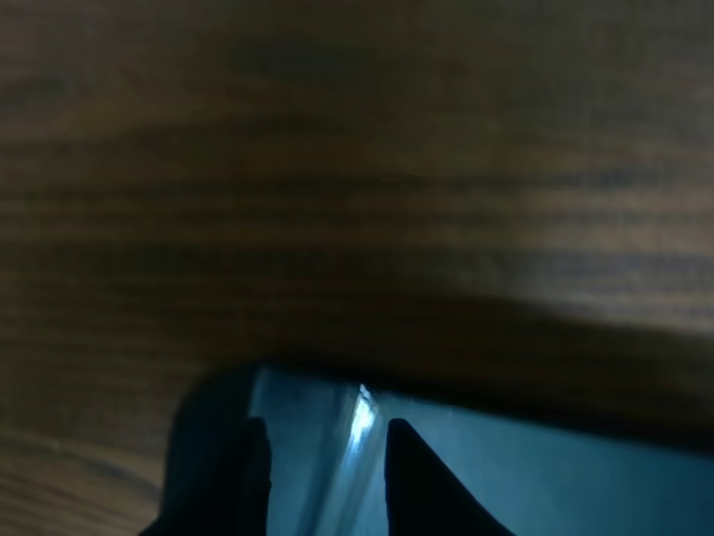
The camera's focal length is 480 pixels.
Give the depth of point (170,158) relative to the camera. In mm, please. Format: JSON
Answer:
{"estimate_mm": 151}
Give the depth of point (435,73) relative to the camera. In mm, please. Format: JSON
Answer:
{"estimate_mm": 150}
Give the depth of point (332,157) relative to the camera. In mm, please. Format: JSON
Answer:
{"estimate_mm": 149}
